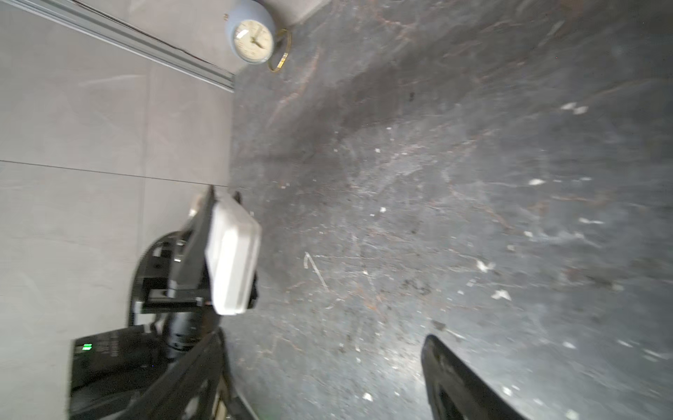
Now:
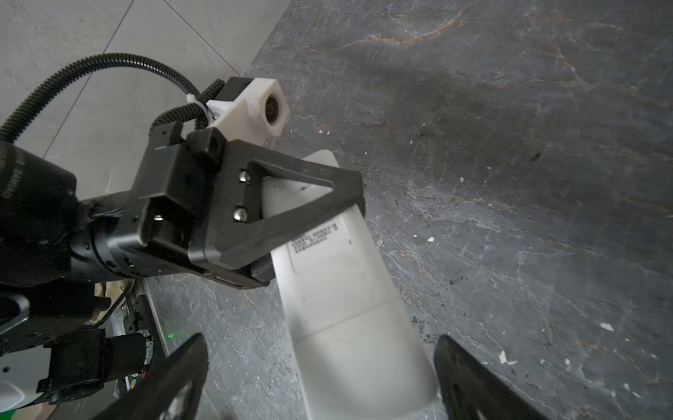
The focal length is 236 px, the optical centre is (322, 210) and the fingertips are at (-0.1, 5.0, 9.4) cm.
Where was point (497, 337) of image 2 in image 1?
[467, 252]
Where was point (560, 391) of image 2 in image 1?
[540, 263]
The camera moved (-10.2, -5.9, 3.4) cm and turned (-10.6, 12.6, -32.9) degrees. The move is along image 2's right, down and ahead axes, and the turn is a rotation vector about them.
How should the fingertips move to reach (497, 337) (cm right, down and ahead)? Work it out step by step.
Same point in image 1: (467, 252)
Lens distortion: small
Without the rotation = (467, 252) rotated by (10.6, -12.6, 32.9) degrees = (374, 258)
Disparity in x = 374 - 497 = -123 px
Pixels from centre = 374 - 322 = 52 px
Depth = (focal length * move right - pixels from centre * move ahead) / disparity = (236 * (-10.2) - 52 * 3.4) / (-123) = (-2407.2 - 176.8) / (-123) = -2584 / (-123) = 21.0 cm
Right of the camera: about 15.6 cm
Down from the camera: about 10.6 cm
Offset = (right, down, depth) - fingertips = (15.6, 10.6, 21.0) - (-0.1, 5.0, 9.4) = (15.7, 5.6, 11.6) cm
Between the fingers? no
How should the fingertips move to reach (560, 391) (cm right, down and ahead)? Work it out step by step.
Same point in image 1: (540, 263)
Lens distortion: small
Without the rotation = (540, 263) rotated by (10.6, -12.6, 32.9) degrees = (414, 293)
Disparity in x = 414 - 560 = -146 px
Pixels from centre = 414 - 322 = 92 px
Depth = (focal length * move right - pixels from centre * move ahead) / disparity = (236 * (-10.2) - 92 * 3.4) / (-146) = (-2407.2 - 312.8) / (-146) = -2720 / (-146) = 18.6 cm
Right of the camera: about 18.9 cm
Down from the camera: about 13.4 cm
Offset = (right, down, depth) - fingertips = (18.9, 13.4, 18.6) - (-0.1, 5.0, 9.4) = (19.0, 8.4, 9.2) cm
Between the fingers? no
